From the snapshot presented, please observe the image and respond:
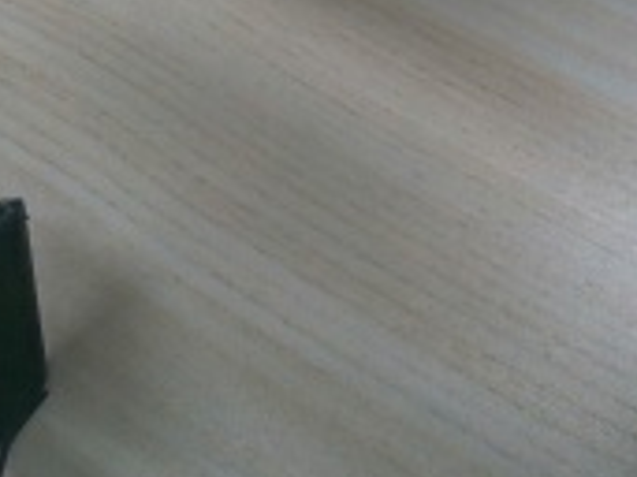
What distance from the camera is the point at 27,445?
0.315 feet

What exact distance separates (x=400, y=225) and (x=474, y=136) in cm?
1.7

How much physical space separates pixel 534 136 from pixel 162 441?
0.202 ft

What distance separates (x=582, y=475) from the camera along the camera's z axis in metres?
0.092

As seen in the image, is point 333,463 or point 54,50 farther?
point 54,50

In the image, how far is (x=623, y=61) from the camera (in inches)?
4.45

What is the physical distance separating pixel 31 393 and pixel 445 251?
0.168 ft

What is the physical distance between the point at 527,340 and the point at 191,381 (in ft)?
0.133

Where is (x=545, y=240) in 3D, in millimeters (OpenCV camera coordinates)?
(29, 0, 103)

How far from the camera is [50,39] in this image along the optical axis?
0.118m

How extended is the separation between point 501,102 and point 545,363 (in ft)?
0.121

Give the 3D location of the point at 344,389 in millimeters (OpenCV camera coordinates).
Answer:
(3, 18, 97)

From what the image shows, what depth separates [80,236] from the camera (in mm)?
106

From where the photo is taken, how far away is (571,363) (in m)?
0.097

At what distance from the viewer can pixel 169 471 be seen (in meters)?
0.094

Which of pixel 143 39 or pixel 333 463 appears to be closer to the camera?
pixel 333 463

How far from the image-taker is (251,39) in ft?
0.384

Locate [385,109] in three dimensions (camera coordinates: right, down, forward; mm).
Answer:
(9, -18, 112)

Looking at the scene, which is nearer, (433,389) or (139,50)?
(433,389)

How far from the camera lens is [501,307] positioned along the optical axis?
0.100 metres
